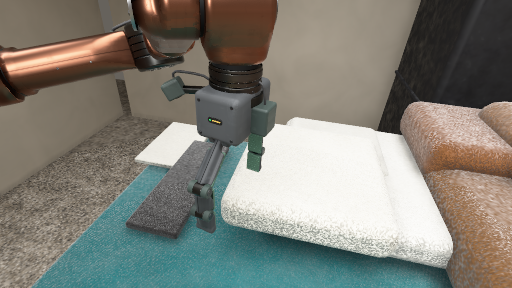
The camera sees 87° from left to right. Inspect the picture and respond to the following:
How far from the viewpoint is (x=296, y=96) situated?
2.302 metres

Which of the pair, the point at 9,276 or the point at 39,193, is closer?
the point at 9,276

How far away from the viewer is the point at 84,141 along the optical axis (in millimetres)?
2363

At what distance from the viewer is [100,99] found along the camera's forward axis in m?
2.475

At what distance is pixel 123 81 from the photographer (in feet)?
11.895

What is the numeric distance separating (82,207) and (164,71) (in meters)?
1.320

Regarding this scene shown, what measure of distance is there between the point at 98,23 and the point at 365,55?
2.207 meters

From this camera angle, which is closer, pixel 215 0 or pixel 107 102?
pixel 215 0

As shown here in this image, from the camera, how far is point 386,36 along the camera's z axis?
1926mm

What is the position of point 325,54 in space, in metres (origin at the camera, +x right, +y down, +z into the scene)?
(0.533, -0.686, 2.078)

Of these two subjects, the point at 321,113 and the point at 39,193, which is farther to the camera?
the point at 321,113

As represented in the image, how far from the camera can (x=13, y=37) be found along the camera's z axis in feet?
5.522

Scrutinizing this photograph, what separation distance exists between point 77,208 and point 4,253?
38.7 centimetres

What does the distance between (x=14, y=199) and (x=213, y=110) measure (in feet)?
6.997

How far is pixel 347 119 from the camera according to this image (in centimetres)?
230.5

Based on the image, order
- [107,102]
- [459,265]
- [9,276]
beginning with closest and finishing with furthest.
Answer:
[459,265] → [9,276] → [107,102]

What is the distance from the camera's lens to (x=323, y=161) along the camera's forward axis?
0.708m

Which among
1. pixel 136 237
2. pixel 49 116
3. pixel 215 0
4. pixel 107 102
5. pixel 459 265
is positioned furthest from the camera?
pixel 107 102

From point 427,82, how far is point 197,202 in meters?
1.266

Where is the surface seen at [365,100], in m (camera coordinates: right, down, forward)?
(0.884, -0.351, 2.189)

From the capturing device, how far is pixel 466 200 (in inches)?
24.39

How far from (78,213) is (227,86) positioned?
182.0 cm

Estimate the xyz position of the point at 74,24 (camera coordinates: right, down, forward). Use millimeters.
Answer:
(-1396, -919, 2085)
